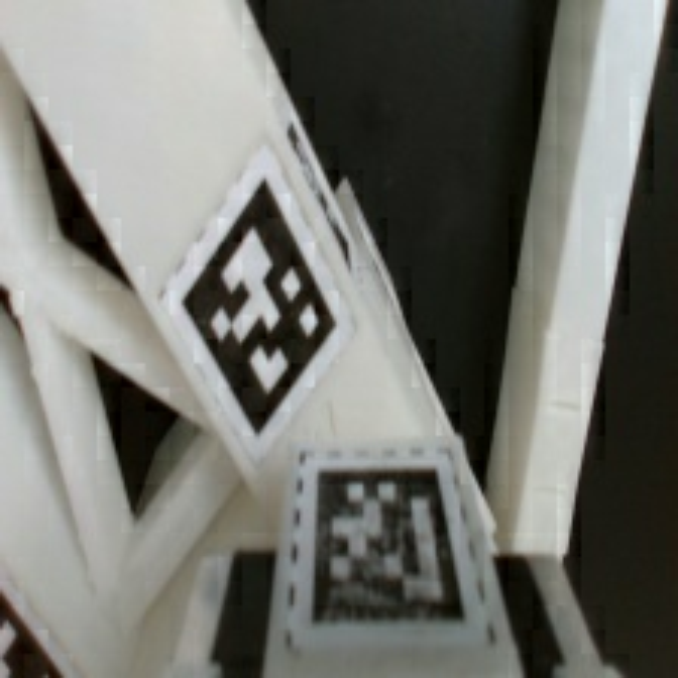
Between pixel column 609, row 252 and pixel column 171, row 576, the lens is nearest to pixel column 171, row 576.
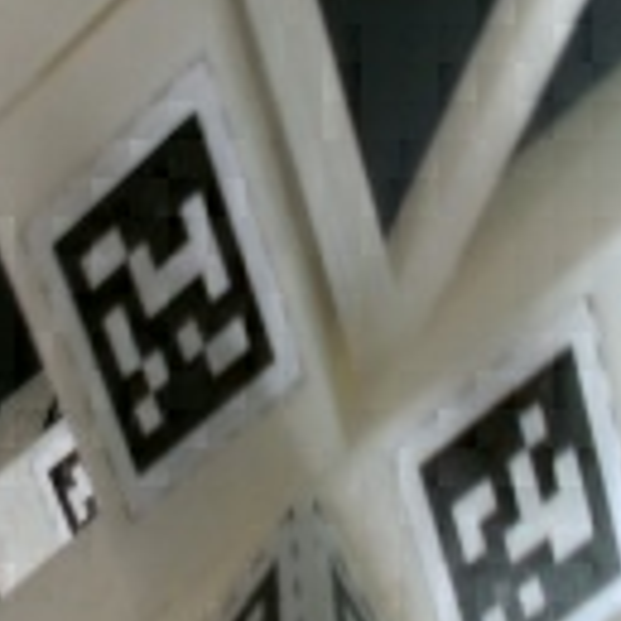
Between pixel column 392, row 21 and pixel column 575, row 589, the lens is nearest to pixel column 575, row 589.
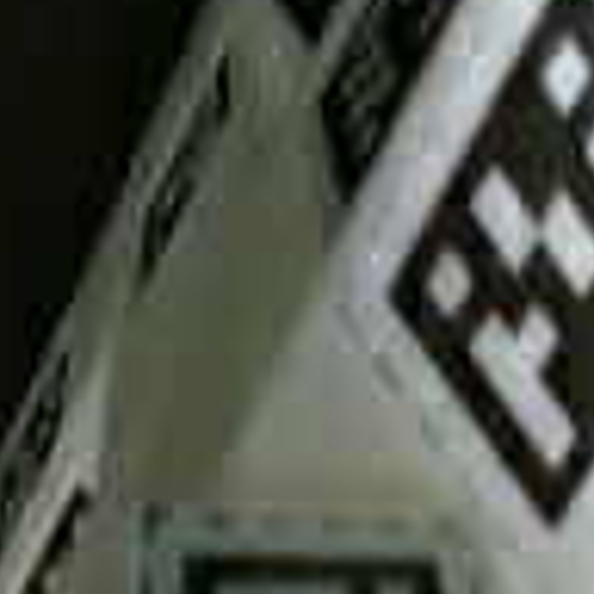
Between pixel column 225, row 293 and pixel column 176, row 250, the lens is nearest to pixel column 225, row 293.
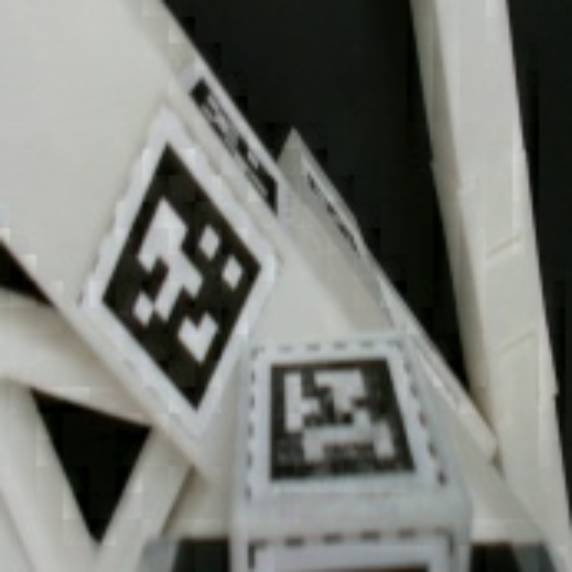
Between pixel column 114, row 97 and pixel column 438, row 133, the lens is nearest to pixel column 114, row 97.
